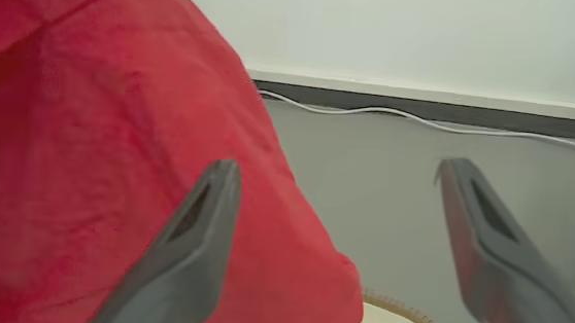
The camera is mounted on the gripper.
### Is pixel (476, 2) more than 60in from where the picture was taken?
Nope

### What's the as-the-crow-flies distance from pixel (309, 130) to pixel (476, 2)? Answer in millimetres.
375mm

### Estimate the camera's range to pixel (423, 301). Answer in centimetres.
64.5cm

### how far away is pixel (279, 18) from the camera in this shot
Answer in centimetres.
95.0cm

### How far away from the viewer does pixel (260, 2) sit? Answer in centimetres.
94.7cm

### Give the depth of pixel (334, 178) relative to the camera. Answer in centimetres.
85.3cm

